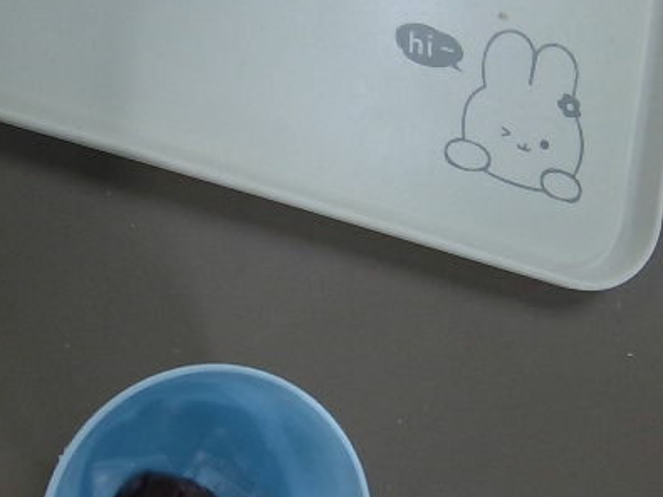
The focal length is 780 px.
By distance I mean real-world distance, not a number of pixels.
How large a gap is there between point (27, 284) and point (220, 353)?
0.068 metres

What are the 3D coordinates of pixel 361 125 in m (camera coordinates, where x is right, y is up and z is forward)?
(0.011, 0.046, 0.295)

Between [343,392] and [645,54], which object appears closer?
[343,392]

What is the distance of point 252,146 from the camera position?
0.279 m

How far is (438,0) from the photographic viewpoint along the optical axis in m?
0.314

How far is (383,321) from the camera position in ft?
0.937

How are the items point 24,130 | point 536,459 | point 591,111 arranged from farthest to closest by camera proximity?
point 591,111 → point 536,459 → point 24,130

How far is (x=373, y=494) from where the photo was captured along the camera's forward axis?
10.80 inches

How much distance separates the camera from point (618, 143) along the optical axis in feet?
1.085

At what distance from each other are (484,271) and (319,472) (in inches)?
4.96

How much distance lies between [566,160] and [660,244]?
0.174ft

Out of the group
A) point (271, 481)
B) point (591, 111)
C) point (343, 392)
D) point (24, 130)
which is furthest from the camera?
point (591, 111)

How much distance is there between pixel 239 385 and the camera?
20.0cm

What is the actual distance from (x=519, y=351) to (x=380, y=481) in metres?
0.073

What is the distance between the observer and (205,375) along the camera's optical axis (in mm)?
189

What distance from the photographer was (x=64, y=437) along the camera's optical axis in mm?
243

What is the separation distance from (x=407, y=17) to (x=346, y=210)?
0.084 meters

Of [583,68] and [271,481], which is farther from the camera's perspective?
[583,68]

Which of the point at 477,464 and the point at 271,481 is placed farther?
the point at 477,464

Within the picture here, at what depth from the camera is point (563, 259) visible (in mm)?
313

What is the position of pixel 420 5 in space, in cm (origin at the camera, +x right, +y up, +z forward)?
(3.4, 9.4, 31.1)

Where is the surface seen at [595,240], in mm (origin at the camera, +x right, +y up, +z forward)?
(103, 3, 319)

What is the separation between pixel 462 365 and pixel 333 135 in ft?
0.320
